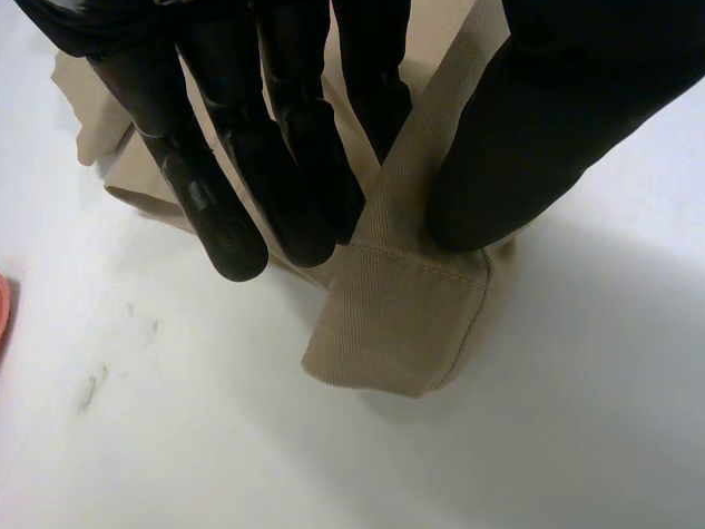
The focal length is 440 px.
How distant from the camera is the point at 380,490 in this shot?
0.446 ft

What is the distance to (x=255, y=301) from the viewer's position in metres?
0.186

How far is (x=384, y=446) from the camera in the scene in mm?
140

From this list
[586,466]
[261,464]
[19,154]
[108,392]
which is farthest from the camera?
[19,154]

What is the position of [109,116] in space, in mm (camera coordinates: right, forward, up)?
(-151, 271, 92)

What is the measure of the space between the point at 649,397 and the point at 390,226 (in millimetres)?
81

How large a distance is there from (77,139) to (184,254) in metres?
0.141

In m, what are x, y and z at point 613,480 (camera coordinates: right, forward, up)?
(0.067, 0.111, -0.055)

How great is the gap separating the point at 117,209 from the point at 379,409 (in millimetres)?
205

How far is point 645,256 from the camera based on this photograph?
0.123 m

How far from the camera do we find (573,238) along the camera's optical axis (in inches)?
5.27

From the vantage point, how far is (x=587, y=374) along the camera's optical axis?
4.74 inches

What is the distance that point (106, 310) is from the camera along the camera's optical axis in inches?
9.23

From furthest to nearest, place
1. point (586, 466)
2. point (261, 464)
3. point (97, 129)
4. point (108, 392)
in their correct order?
point (97, 129) → point (108, 392) → point (261, 464) → point (586, 466)

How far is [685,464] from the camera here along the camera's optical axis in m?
0.105

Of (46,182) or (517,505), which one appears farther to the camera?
(46,182)

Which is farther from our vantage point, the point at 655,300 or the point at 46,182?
the point at 46,182

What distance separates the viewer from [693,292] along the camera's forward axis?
11.6cm

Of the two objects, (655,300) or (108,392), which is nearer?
(655,300)

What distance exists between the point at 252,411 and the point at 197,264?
7.9 cm

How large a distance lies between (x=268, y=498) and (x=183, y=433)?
52 mm

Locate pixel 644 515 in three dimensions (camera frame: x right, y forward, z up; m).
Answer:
(0.072, 0.106, -0.062)

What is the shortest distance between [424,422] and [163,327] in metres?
0.136
